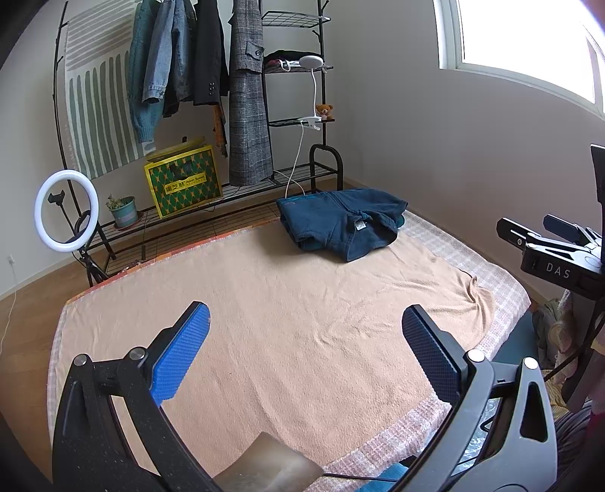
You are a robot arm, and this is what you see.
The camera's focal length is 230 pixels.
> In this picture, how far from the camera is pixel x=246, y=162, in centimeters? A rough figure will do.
90
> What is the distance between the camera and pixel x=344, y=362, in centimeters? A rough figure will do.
29
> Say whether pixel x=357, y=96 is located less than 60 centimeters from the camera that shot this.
No.
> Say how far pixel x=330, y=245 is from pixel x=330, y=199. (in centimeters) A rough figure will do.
18
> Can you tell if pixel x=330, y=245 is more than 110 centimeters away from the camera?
No.
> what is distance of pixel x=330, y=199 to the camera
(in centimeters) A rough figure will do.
63
